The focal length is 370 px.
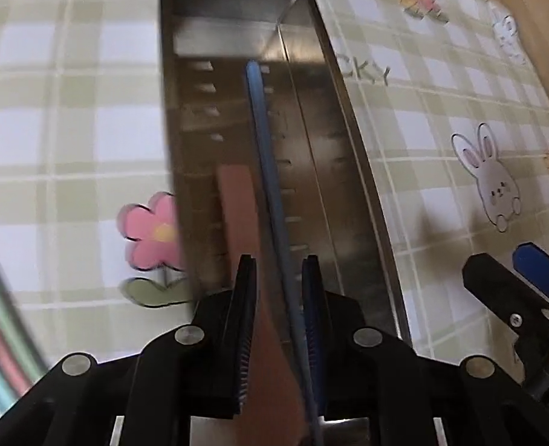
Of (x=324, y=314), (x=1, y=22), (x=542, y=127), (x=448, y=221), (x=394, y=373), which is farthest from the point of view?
(x=542, y=127)

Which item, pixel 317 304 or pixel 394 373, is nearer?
pixel 394 373

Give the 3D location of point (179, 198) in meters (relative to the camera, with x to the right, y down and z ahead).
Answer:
(-0.037, -0.009, 0.140)

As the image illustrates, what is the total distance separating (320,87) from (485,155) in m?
0.186

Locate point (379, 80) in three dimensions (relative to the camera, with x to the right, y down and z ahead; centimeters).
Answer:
(7.9, -10.6, 25.7)

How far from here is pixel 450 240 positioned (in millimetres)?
242

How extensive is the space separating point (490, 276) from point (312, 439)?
12.1cm

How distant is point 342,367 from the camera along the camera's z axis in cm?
7.3

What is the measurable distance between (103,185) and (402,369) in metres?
0.156

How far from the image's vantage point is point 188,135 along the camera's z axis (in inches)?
7.55

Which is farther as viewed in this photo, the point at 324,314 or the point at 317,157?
the point at 317,157

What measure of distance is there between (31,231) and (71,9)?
0.139m

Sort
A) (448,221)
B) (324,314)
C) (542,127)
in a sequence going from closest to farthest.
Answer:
(324,314) → (448,221) → (542,127)

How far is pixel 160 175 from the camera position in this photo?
18.0cm

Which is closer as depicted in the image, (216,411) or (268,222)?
(216,411)

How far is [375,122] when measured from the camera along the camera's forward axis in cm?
24.3

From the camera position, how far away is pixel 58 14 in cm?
17.5

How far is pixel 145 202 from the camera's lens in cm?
17.5

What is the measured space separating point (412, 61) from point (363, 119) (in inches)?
3.87

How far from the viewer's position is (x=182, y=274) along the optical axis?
17.4 centimetres

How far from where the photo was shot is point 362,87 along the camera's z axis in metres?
0.247

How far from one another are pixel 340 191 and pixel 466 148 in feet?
0.515

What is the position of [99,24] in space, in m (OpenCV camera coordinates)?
(-0.108, -0.117, 0.184)
